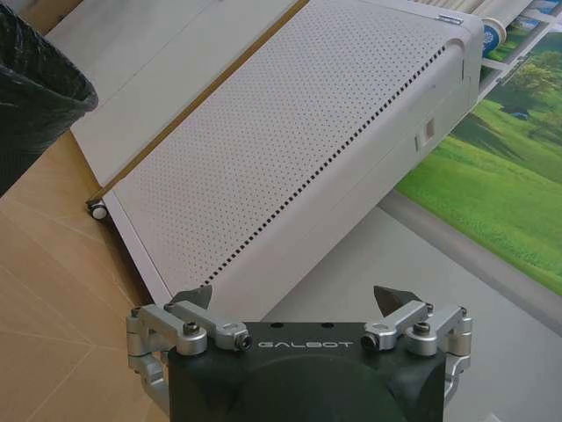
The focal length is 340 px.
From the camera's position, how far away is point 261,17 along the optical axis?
1147 millimetres

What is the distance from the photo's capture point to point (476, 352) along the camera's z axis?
86.1 centimetres

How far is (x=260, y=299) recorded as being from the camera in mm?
904

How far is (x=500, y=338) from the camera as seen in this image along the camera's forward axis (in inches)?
35.29

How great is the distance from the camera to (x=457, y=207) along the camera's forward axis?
1.096 m

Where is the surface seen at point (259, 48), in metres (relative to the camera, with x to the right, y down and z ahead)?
(-0.055, -0.525, 1.090)

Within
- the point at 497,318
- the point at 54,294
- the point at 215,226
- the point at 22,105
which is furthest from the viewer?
the point at 497,318

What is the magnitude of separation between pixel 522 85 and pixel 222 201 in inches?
44.34

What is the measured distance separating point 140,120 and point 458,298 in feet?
3.730

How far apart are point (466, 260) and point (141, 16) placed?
166.4 centimetres

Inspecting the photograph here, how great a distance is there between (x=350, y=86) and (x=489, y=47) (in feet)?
1.344

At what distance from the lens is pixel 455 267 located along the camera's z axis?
3.338ft

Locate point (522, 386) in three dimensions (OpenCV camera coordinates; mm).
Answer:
(601, 421, 835)

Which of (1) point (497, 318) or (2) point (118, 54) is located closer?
(1) point (497, 318)

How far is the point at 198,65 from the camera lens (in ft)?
3.835

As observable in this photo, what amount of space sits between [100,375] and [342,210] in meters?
0.632

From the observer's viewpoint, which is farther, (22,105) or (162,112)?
(162,112)

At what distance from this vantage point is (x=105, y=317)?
0.709 metres

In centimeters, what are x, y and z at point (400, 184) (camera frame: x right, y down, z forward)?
(43.7, -10.5, 121.1)

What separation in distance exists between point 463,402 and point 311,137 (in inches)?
30.30

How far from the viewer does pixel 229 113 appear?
1002 millimetres

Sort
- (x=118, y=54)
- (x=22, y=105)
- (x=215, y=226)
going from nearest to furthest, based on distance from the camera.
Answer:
(x=22, y=105) → (x=215, y=226) → (x=118, y=54)

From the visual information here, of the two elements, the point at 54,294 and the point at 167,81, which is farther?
the point at 167,81
